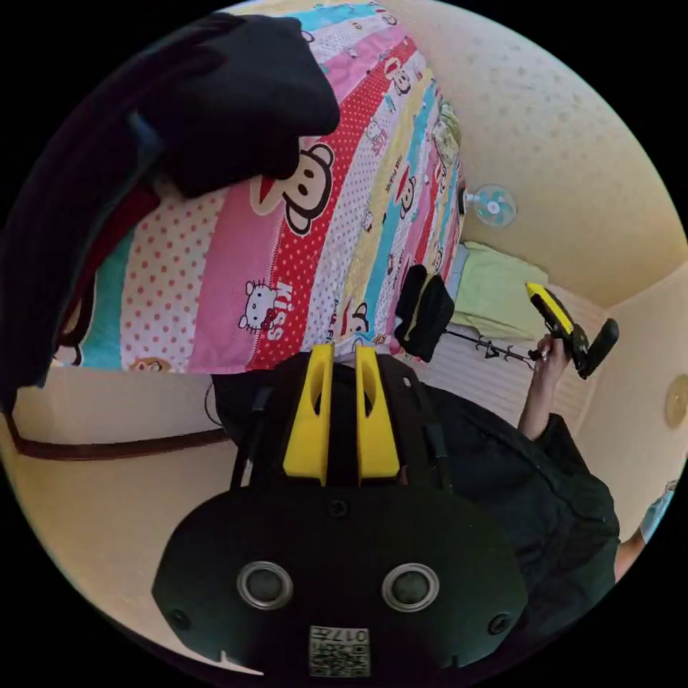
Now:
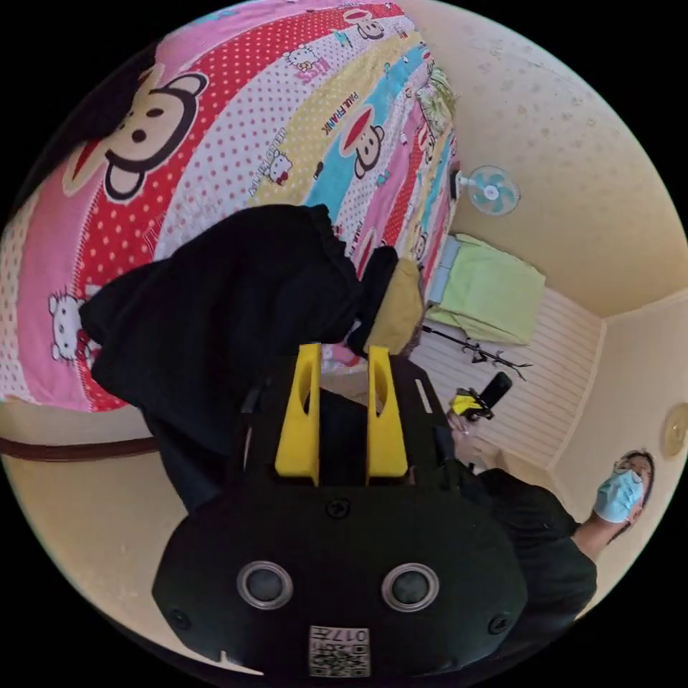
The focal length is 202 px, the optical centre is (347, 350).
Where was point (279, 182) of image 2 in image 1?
[368, 230]
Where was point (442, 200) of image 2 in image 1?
[453, 218]
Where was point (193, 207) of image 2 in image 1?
[334, 245]
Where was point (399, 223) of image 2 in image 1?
[425, 245]
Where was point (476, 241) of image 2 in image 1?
[482, 247]
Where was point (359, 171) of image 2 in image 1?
[402, 214]
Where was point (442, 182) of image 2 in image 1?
[452, 203]
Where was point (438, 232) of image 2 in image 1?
[451, 245]
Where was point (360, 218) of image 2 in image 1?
[402, 247]
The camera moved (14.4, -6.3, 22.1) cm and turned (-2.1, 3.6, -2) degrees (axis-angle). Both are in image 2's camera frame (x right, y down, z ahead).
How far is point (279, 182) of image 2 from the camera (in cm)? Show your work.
In image 1: (368, 230)
Lens distortion: too large to triangulate
Depth by eye ≈ 24.0 cm
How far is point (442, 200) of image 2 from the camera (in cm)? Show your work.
In image 1: (453, 218)
Lens distortion: too large to triangulate
Depth by eye ≈ 90.5 cm
